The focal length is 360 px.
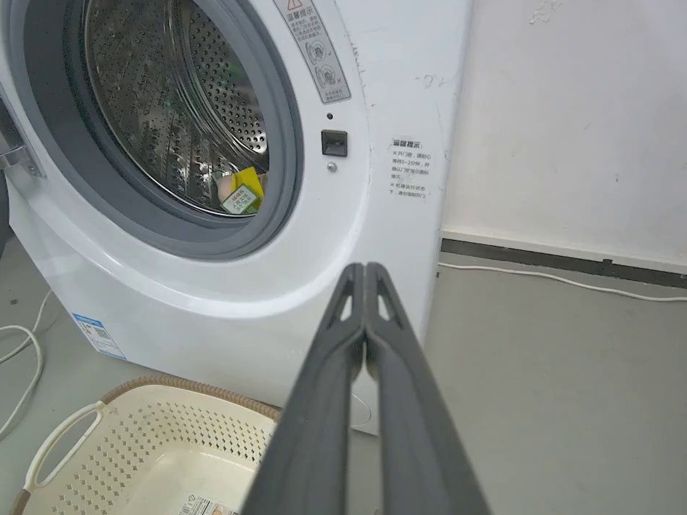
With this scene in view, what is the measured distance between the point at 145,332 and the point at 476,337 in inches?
24.05

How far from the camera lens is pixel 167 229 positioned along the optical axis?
472mm

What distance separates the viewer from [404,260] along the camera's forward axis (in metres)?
0.33

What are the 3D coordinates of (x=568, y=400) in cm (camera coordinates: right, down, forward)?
(39.5, 25.2, 60.8)

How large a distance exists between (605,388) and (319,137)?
67.7 cm

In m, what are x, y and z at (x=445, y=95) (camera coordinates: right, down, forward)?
(0.069, -0.110, 0.236)

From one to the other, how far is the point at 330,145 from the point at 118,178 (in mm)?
339

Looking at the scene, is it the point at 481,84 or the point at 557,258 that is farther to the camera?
the point at 557,258

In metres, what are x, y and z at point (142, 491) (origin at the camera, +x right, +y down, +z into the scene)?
(-0.299, 0.348, 0.529)

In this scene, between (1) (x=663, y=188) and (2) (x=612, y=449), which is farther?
(1) (x=663, y=188)

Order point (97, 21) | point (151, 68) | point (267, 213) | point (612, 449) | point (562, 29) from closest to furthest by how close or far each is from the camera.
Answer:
point (267, 213)
point (97, 21)
point (151, 68)
point (612, 449)
point (562, 29)

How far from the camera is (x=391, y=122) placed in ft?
0.85

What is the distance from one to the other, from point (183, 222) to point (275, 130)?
254mm

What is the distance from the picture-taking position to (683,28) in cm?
53.7

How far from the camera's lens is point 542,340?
0.71 metres

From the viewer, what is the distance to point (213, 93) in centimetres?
57.5

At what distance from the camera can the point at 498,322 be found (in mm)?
752

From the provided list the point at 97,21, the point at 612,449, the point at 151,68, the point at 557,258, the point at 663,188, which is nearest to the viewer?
the point at 97,21

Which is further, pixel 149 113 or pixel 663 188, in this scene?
pixel 663 188

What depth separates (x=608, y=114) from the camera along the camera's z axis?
0.65m

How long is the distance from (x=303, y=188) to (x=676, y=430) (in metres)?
0.72

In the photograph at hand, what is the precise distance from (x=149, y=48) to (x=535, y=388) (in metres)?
0.82

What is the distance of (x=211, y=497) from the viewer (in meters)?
0.52
